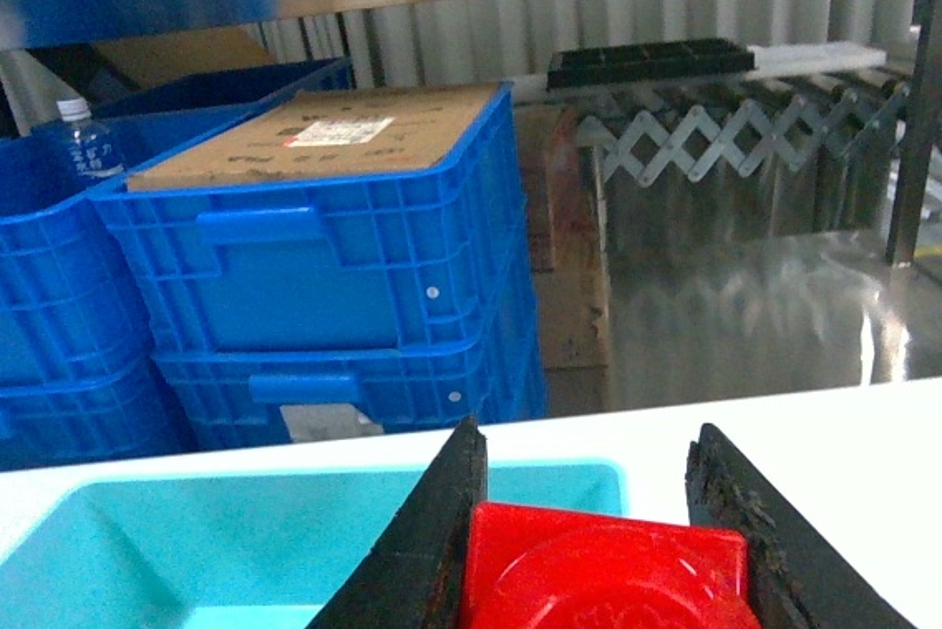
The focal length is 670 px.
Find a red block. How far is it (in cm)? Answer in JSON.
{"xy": [606, 608], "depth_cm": 6.5}
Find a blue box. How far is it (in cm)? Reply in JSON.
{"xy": [181, 548], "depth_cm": 39.5}
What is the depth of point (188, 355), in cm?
61.3
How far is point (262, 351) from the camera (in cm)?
60.9
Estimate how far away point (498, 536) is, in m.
0.078
